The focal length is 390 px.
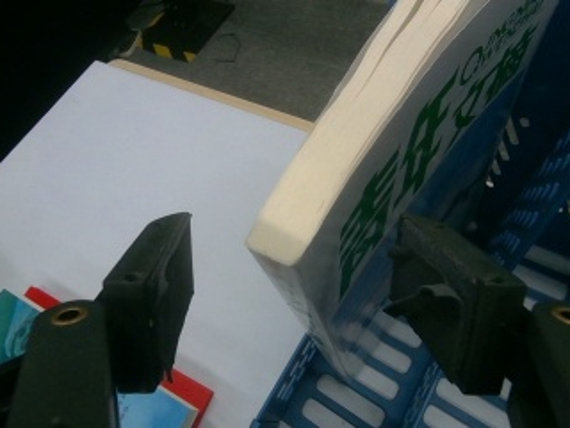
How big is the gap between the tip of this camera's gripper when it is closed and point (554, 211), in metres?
0.124

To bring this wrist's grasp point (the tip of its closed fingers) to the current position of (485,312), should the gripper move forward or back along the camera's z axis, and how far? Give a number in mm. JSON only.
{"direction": "back", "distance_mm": 41}

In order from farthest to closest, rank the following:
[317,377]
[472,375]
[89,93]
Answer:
[89,93]
[317,377]
[472,375]

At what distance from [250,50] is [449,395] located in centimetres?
142.8

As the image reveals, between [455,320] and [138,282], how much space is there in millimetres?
61

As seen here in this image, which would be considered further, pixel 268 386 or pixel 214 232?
pixel 214 232

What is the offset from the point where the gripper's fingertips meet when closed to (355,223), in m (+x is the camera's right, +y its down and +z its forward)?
(0.024, -0.003, 0.027)

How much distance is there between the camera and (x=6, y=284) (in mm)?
429

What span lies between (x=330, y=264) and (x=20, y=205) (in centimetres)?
49.8

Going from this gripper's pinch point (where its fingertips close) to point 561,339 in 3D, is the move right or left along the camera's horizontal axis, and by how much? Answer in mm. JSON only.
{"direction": "right", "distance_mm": 43}

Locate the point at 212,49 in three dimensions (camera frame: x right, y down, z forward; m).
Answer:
(-0.290, -0.659, 1.530)

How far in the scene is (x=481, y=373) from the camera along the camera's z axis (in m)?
0.076

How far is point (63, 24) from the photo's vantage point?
128.3 cm

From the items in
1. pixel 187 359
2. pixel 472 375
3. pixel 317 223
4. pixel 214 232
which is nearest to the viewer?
pixel 472 375

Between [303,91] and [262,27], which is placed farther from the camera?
[262,27]

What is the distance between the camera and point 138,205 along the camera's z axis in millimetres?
448

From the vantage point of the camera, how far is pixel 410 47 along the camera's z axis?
13.2 cm

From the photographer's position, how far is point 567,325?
68mm

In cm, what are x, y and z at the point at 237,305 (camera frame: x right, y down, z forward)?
(-4.6, 8.9, 37.5)

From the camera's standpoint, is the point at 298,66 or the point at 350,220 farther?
the point at 298,66

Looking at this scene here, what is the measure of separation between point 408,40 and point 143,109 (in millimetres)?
459

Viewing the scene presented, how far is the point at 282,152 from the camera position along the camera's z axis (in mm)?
448

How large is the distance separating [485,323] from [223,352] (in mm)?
319

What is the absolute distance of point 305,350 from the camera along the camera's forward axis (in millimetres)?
287

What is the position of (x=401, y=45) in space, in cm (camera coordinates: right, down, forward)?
(3.9, -5.7, 13.3)

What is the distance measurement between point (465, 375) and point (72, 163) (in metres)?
0.535

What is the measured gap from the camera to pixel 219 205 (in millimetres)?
429
